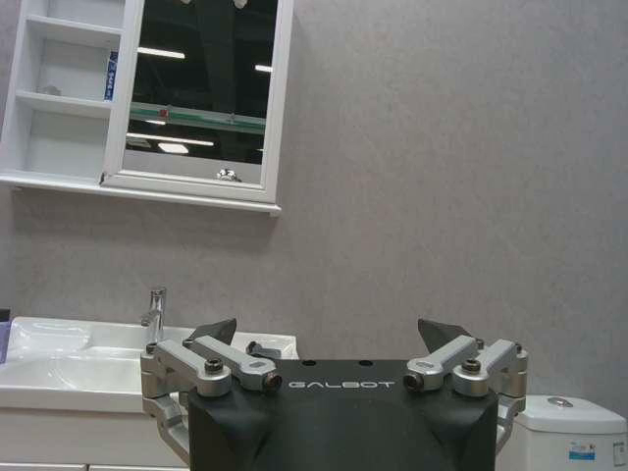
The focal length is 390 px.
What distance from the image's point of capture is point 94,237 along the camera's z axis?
44.66 inches

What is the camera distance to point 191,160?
1104 mm

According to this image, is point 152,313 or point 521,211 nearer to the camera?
point 152,313

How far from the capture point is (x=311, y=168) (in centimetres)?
122.6

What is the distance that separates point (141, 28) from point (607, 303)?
68.68 inches

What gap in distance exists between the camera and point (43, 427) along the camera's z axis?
662mm

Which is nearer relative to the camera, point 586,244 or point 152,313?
point 152,313

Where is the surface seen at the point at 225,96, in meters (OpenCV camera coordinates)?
(-0.241, -0.414, 1.119)

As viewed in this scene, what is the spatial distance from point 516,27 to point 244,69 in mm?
981

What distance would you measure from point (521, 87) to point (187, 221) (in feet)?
4.017

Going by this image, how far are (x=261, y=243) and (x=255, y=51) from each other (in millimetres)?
577

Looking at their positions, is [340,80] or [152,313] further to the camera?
[340,80]

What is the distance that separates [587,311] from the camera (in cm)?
130.2

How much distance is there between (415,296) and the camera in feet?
4.064

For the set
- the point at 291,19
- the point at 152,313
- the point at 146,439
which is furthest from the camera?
the point at 291,19

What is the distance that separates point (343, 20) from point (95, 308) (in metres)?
1.204

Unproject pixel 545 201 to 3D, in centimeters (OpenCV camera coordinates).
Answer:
(82.3, -12.5, 131.3)

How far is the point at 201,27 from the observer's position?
3.662ft

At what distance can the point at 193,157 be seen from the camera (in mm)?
1105

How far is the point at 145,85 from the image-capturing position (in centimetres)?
108.9

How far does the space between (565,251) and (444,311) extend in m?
0.491

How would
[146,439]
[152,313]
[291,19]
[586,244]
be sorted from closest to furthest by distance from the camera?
[146,439] → [152,313] → [291,19] → [586,244]

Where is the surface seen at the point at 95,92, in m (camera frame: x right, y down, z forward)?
(-0.639, -0.438, 1.146)
